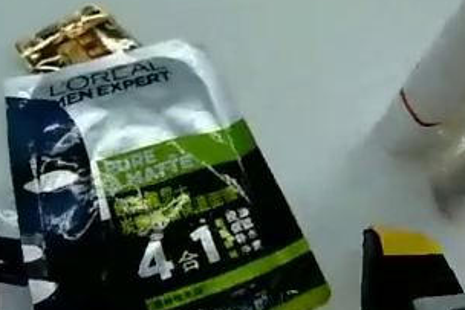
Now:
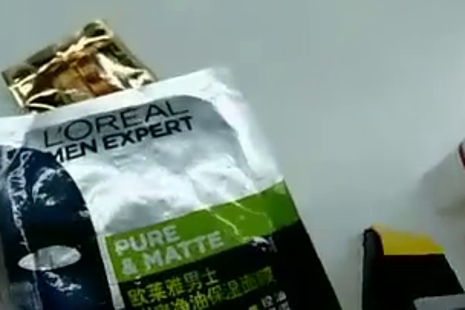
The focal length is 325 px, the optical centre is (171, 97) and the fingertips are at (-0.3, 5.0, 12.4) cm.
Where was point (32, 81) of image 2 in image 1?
[40, 50]
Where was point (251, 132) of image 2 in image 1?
[217, 83]
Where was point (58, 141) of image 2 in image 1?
[61, 91]
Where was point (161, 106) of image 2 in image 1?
[144, 64]
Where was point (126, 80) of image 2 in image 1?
[117, 47]
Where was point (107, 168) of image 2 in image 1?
[100, 109]
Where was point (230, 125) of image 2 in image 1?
[200, 78]
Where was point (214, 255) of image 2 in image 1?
[185, 174]
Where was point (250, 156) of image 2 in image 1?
[216, 101]
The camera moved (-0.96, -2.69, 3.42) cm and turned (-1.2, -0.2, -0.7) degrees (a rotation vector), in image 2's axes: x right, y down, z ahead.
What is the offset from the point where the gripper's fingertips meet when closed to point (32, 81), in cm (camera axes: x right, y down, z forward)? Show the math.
Same point in image 1: (40, 50)
Lens distortion: too large to triangulate
Estimated depth ≈ 15.9 cm
Right of the camera ≈ -7.3 cm
Down from the camera ≈ -0.8 cm
Offset = (right, down, depth) - fingertips = (-7.3, -0.8, 15.9) - (-0.3, 5.0, 12.4) = (-7.0, -5.8, 3.5) cm
Between the fingers? no
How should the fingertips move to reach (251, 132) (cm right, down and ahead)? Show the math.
Same point in image 1: (217, 83)
Lens distortion: small
With the camera's turn undone = (217, 83) rotated by (1.2, 0.2, 0.7) degrees = (218, 77)
Disparity in y = 77 - 132 = -55 px
Pixels from centre = 77 - 97 = -20 px
Depth = (focal length × move down - pixels from centre × move ahead) / disparity = (325 × (-2.69) - (-20) × 3.42) / (-55) = (-874.25 - (-68.4)) / (-55) = -805.85 / (-55) = 14.7 cm
Right of the camera = (x - centre x) × depth / focal length = (251 - 171) × 14.7 / 325 = 3.6 cm
Down from the camera = (y - centre y) × depth / focal length = (132 - 97) × 14.7 / 325 = 1.6 cm
Offset = (right, down, depth) - fingertips = (3.6, 1.6, 14.7) - (-0.3, 5.0, 12.4) = (3.9, -3.4, 2.3) cm
Between the fingers? no
